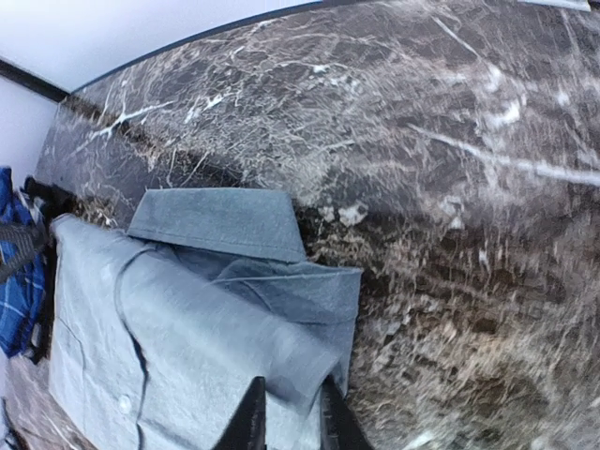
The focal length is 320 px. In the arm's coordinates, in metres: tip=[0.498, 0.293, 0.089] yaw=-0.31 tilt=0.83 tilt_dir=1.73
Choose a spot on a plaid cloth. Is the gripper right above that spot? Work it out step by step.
Plaid cloth: at (22, 292)
Spot straight below the gripper: (355, 358)
Gap right in the image ≈ -0.408 m
Gap up in the image ≈ 0.026 m
Image right, in the arm's axes = (cos(yaw), sin(yaw)) = (cos(-0.31), sin(-0.31)) = (0.952, -0.305)
Image up, in the arm's axes = (-sin(yaw), cos(yaw)) = (0.305, 0.952)
Move = gap right × image right + gap up × image up = -0.408 × (0.952, -0.305) + 0.026 × (0.305, 0.952) = (-0.380, 0.149) m
Goal = tip + move = (0.498, 0.293) + (-0.380, 0.149) = (0.118, 0.442) m
Distance to move = √((-0.380)² + 0.149²) = 0.408 m
Lined up (within 0.02 m)? 0.408 ≥ 0.02, so no
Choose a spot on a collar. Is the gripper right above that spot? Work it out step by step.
Collar: at (247, 222)
Spot straight below the gripper: (355, 358)
Gap right in the image ≈ -0.063 m
Gap up in the image ≈ 0.079 m
Image right, in the arm's axes = (cos(yaw), sin(yaw)) = (cos(-0.31), sin(-0.31)) = (0.952, -0.305)
Image up, in the arm's axes = (-sin(yaw), cos(yaw)) = (0.305, 0.952)
Move = gap right × image right + gap up × image up = -0.063 × (0.952, -0.305) + 0.079 × (0.305, 0.952) = (-0.036, 0.094) m
Goal = tip + move = (0.498, 0.293) + (-0.036, 0.094) = (0.462, 0.387) m
Distance to move = √((-0.036)² + 0.094²) = 0.101 m
Lined up (within 0.02 m)? 0.101 ≥ 0.02, so no
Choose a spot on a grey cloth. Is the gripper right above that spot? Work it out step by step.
Grey cloth: at (146, 370)
Spot straight below the gripper: (355, 358)
Gap right in the image ≈ -0.130 m
Gap up in the image ≈ -0.017 m
Image right, in the arm's axes = (cos(yaw), sin(yaw)) = (cos(-0.31), sin(-0.31)) = (0.952, -0.305)
Image up, in the arm's axes = (-sin(yaw), cos(yaw)) = (0.305, 0.952)
Move = gap right × image right + gap up × image up = -0.130 × (0.952, -0.305) + (-0.017) × (0.305, 0.952) = (-0.129, 0.023) m
Goal = tip + move = (0.498, 0.293) + (-0.129, 0.023) = (0.369, 0.316) m
Distance to move = √((-0.129)² + 0.023²) = 0.131 m
Lined up (within 0.02 m)? 0.131 ≥ 0.02, so no
